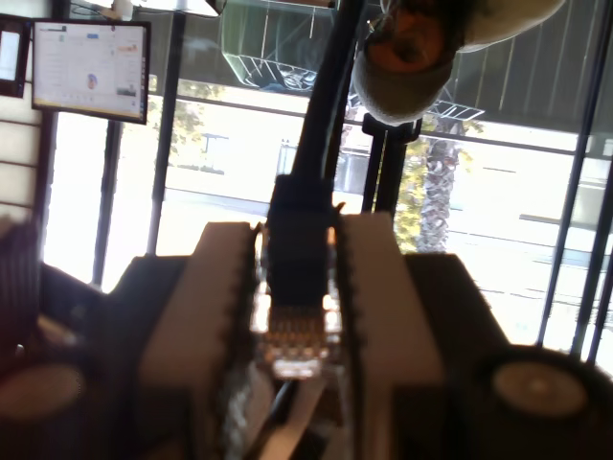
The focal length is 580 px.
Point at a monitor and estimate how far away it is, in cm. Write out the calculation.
Position in the image: (90, 62)
Opposite edges: (89, 114), (92, 21)
Apparent size = √((92 - 89)² + (114 - 21)²) = 93 px
True size ≈ 31.1 cm
Distance = focal length × true size / apparent size = 580 × 31.1 / 93 = 194.0 cm
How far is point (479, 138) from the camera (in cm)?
321.8
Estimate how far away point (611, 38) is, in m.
2.707
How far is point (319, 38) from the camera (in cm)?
269.0
